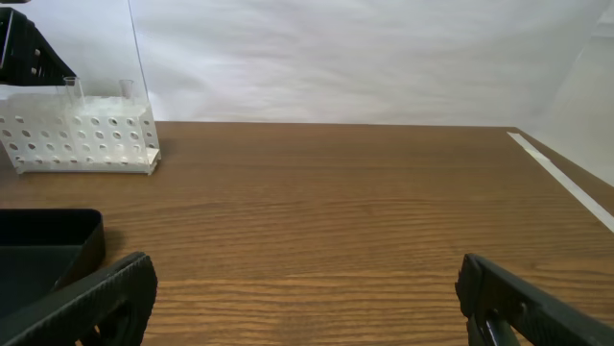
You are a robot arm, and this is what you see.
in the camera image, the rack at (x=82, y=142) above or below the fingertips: above
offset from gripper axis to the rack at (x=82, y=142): left by 305 mm, then down by 86 mm
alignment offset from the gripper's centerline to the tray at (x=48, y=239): left by 266 mm, then down by 134 mm
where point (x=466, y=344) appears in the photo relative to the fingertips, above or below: below
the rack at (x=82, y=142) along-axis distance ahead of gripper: 311 mm
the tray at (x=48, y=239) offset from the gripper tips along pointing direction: 171 mm
